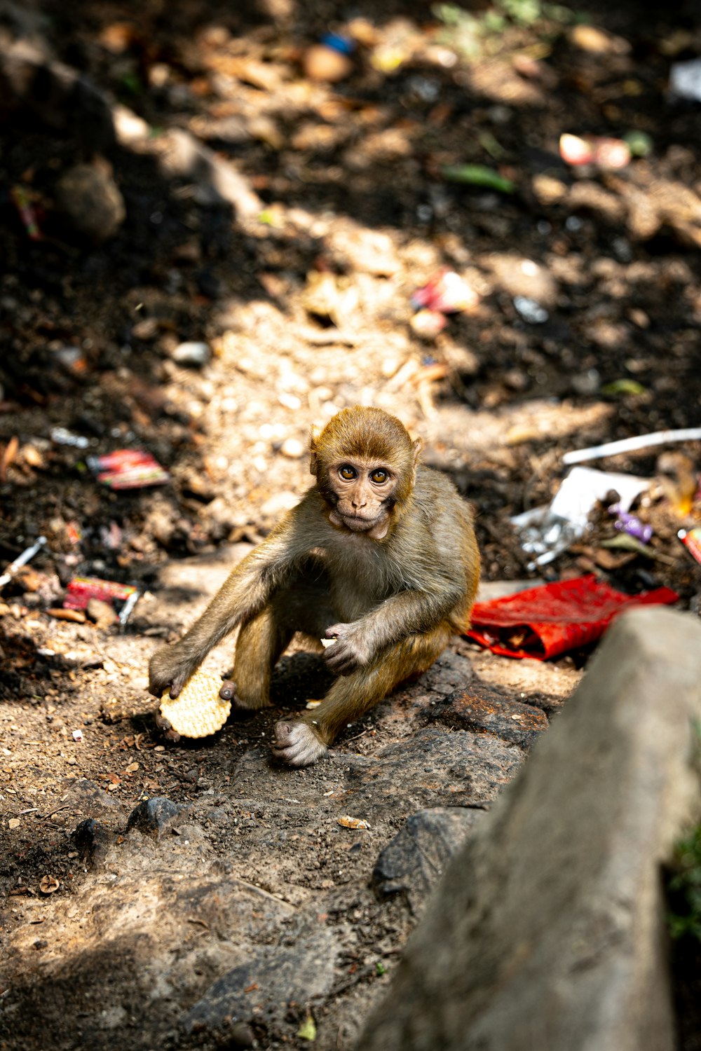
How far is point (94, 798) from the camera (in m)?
4.24
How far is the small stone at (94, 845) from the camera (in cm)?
387.5
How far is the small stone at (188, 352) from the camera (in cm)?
768.8
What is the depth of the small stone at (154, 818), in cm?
395.9
